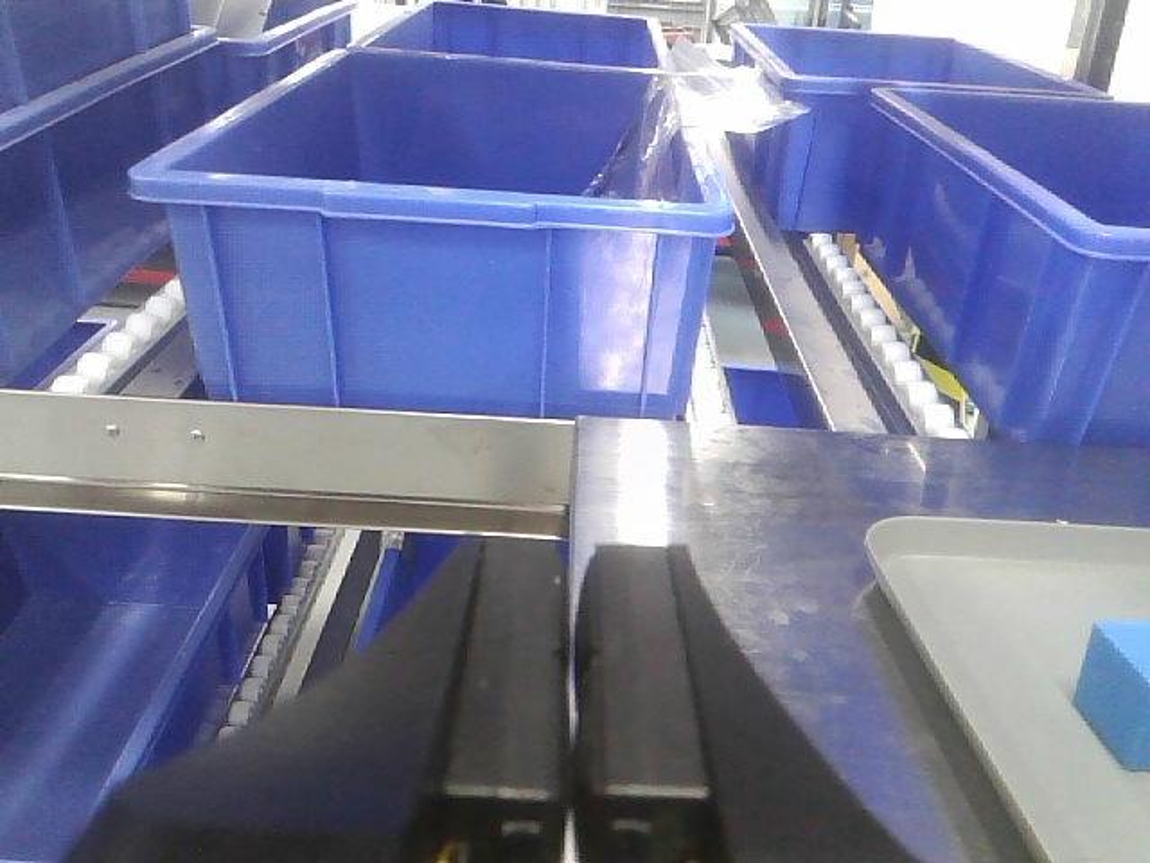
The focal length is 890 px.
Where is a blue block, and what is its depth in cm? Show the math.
Position in the image: (1122, 693)
Edges: (1111, 619), (1111, 754)
Apparent size = 754 - 619 = 135 px
Real size ≈ 4.4 cm
Depth = focal length * real size / apparent size = 890 * 4.4 / 135 = 29.0 cm
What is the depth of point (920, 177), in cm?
78.4
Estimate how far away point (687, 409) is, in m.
0.650
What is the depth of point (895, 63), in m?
1.290
